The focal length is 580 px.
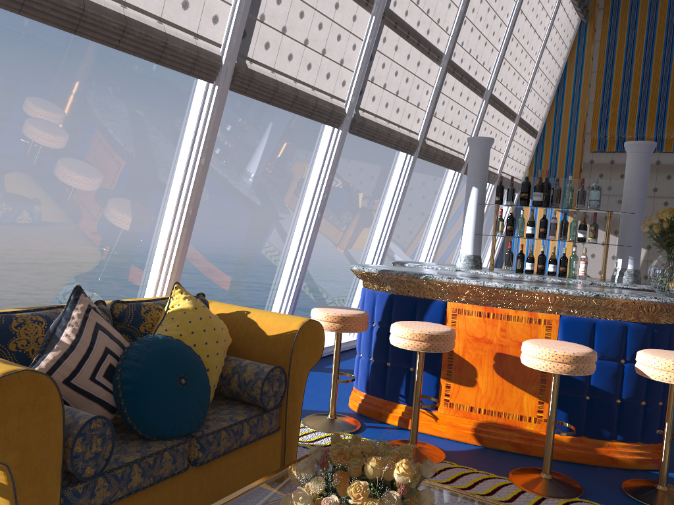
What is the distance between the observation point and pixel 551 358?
9.95 ft

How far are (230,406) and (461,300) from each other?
5.58ft

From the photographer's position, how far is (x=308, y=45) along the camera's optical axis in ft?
13.9

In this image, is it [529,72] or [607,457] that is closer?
[607,457]

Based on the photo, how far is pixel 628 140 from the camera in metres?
9.26

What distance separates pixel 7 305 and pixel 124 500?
71.9 feet

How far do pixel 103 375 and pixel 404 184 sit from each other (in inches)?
177

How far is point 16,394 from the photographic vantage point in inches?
66.5

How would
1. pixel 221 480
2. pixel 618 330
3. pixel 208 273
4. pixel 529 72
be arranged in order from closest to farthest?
1. pixel 221 480
2. pixel 618 330
3. pixel 529 72
4. pixel 208 273

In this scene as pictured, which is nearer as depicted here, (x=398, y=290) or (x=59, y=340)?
(x=59, y=340)

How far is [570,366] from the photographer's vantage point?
3.01m

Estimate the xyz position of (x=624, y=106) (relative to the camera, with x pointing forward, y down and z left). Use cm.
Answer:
(921, -241, -434)

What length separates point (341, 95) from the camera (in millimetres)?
4798

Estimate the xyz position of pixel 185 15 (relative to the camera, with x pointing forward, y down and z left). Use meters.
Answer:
(3.29, -1.37, 0.93)

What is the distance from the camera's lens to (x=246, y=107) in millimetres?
24763

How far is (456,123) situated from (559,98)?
3818 mm

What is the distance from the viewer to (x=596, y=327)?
356 centimetres

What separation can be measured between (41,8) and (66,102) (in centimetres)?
2111

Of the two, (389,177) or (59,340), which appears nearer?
(59,340)

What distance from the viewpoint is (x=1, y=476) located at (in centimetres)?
173

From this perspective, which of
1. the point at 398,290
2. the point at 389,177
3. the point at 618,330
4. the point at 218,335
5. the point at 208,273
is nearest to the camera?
the point at 218,335

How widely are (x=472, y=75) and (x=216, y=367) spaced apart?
531 cm

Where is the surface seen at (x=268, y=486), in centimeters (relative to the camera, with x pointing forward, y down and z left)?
(238, 93, 33)
